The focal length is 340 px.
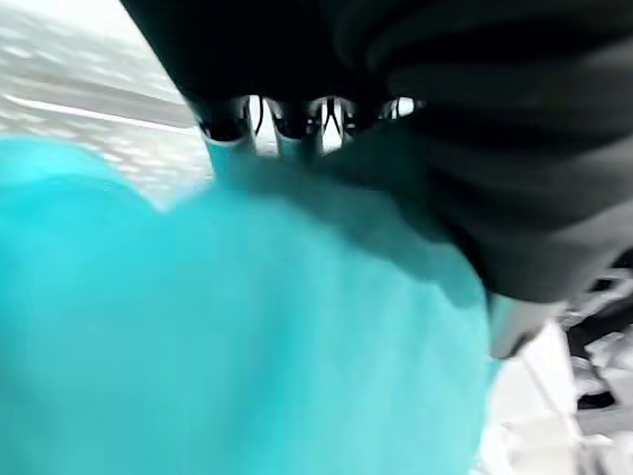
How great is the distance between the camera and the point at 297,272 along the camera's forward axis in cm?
7.6

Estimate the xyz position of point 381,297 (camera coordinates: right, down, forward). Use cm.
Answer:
(1.4, 1.3, 7.4)

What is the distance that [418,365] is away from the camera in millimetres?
71

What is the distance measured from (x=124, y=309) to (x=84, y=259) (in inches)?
0.76

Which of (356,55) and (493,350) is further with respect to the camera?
(493,350)

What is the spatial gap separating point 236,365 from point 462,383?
0.052 meters

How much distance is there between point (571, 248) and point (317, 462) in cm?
7.2

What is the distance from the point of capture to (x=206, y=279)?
8.0 cm

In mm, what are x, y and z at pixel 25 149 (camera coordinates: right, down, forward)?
(-110, -33, 135)

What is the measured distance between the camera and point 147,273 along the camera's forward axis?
8.1cm

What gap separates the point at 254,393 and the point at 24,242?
0.064 meters

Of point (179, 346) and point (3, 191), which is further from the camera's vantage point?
point (3, 191)

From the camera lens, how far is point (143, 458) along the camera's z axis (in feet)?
0.202

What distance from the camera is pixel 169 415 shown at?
6.1 cm

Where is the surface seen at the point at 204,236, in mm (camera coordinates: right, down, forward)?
(-30, 0, 93)

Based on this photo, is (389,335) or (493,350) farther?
(493,350)

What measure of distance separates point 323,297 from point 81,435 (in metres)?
0.055

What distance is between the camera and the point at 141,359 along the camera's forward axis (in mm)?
67

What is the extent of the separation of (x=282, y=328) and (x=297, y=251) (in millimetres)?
21

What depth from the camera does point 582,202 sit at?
6.0 cm

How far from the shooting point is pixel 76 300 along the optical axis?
75 mm
